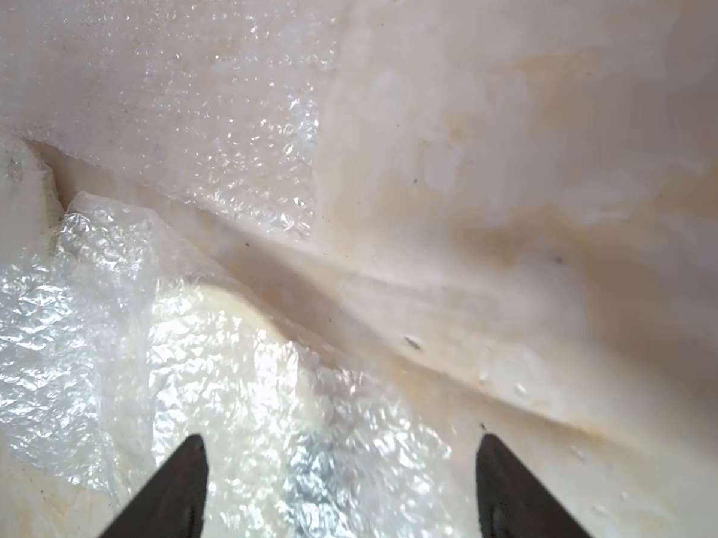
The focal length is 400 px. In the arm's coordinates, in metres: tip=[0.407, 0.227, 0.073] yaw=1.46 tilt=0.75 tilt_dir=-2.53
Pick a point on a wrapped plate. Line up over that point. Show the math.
Wrapped plate: pixel (256, 378)
Spot straight below the gripper: (425, 394)
Gap right in the picture ≈ -0.058 m
Gap up in the picture ≈ 0.004 m
Picture right, in the arm's axes = (cos(yaw), sin(yaw)) = (cos(1.46), sin(1.46)) = (0.111, 0.994)
Picture up, in the arm's axes = (-sin(yaw), cos(yaw)) = (-0.994, 0.111)
Move = gap right * picture right + gap up * picture up = -0.058 * (0.111, 0.994) + 0.004 * (-0.994, 0.111) = (-0.010, -0.057) m
Target = tip + move = (0.407, 0.227) + (-0.010, -0.057) = (0.397, 0.170) m
Distance to move = sqrt((-0.010)^2 + (-0.057)^2) = 0.058 m
Lined up before the move (within 0.02 m)? 0.058 >= 0.02, so no
